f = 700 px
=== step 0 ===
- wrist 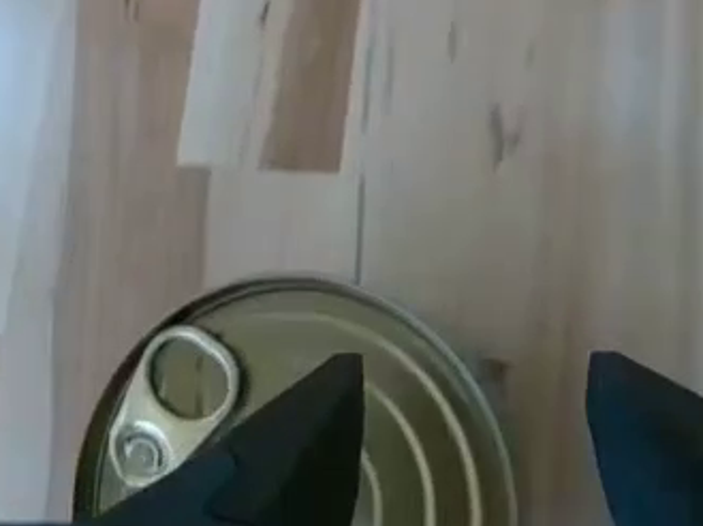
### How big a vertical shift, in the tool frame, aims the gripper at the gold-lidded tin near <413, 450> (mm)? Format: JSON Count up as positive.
{"up_mm": -21}

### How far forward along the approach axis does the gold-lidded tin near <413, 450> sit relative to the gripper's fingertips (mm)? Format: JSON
{"answer_mm": 14}

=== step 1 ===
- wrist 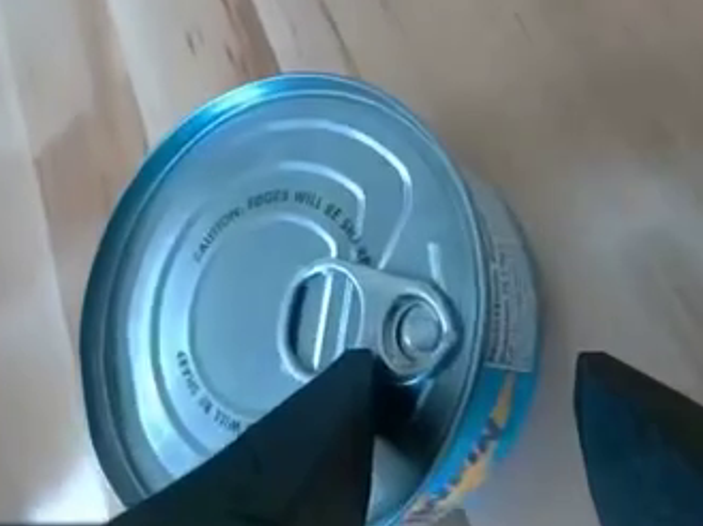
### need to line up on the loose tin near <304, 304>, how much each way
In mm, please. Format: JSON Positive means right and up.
{"right_mm": -29, "up_mm": 10}

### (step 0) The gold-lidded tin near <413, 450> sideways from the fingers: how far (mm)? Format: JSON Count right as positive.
{"right_mm": -12}

